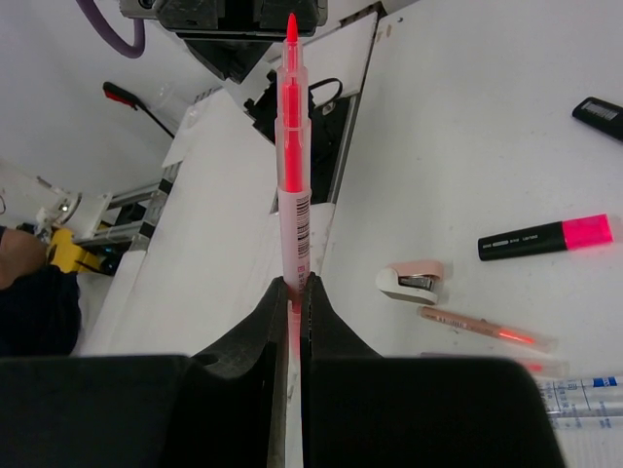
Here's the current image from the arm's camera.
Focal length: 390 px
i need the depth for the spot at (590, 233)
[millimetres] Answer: about 316 mm
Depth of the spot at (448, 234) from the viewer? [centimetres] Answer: about 41.4 cm
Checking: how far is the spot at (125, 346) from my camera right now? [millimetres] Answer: about 729 mm
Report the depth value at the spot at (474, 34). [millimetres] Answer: about 519 mm
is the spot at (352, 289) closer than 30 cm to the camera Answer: no
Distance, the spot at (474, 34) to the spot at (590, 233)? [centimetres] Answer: about 34.0 cm
